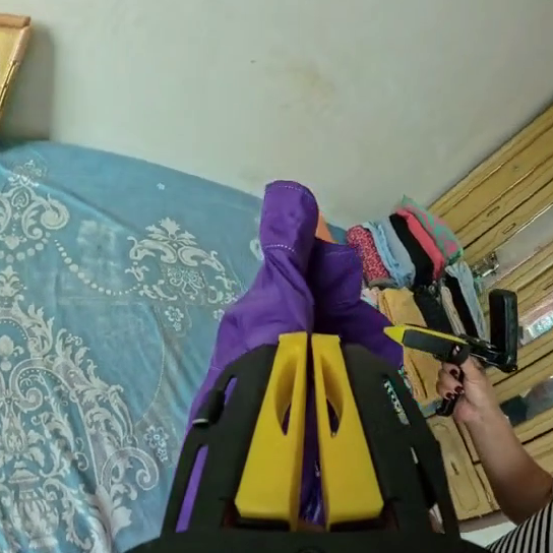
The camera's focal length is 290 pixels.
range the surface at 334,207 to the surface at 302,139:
39.2 cm
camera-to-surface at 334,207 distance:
123.6 cm
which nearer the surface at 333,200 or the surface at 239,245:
the surface at 239,245
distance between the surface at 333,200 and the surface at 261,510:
123.4 cm
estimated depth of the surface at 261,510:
5.1 cm
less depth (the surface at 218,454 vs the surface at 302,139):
the surface at 218,454
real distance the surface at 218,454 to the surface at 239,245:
71.3 cm
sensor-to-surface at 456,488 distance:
106.6 cm
